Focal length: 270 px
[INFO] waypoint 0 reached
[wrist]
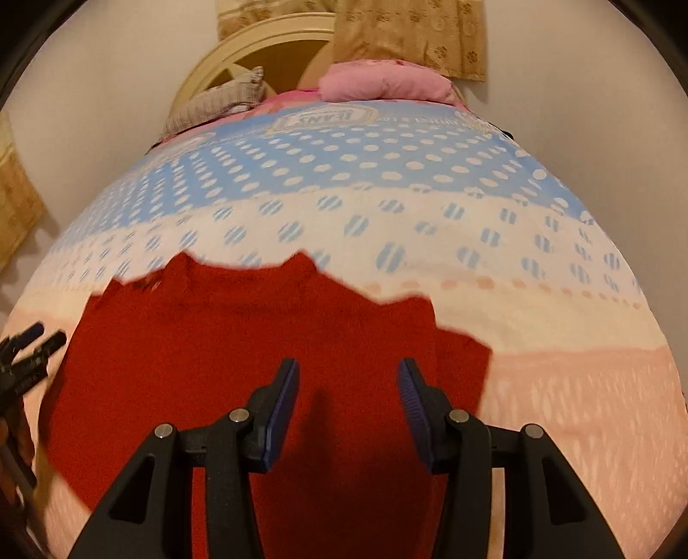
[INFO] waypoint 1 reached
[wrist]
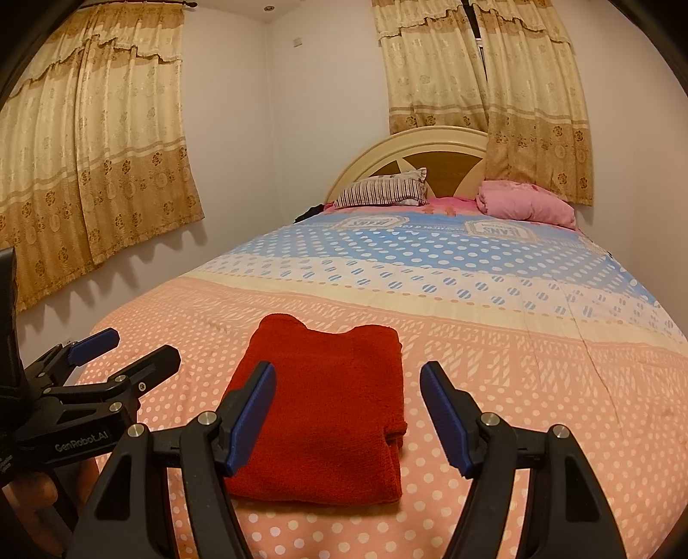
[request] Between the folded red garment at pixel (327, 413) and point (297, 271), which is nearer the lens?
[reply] folded red garment at pixel (327, 413)
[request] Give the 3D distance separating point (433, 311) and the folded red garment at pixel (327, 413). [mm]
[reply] 308
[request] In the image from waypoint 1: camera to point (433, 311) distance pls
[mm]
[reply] 458
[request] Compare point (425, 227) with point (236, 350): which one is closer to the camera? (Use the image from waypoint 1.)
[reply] point (236, 350)
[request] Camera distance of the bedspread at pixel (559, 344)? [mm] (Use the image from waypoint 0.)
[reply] 162
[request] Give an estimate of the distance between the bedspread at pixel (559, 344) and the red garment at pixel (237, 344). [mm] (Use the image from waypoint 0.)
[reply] 260
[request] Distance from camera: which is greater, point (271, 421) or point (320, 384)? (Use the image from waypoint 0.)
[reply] point (320, 384)
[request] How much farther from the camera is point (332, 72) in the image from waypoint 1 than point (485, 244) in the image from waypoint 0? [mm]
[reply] 1364
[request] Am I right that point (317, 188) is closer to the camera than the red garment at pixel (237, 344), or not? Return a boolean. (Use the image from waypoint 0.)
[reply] False
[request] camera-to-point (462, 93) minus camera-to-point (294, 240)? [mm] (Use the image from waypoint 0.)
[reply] 822
